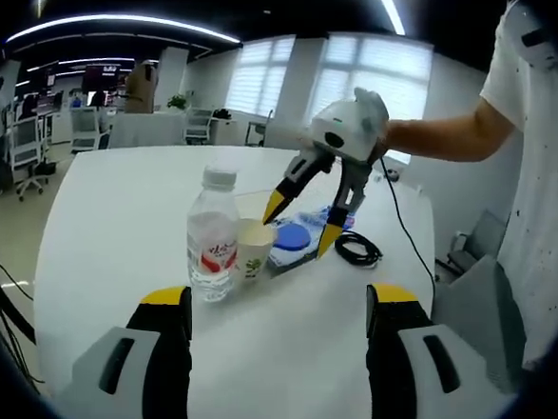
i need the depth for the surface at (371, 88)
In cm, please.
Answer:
Roughly 216 centimeters from the viewpoint.
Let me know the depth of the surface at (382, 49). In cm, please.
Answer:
That's 186 centimeters.
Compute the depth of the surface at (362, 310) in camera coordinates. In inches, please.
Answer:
11 inches, roughly.
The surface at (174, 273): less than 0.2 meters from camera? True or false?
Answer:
False.
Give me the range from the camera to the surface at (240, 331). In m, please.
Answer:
0.21 meters.
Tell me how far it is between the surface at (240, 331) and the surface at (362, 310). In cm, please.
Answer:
About 20 centimeters.
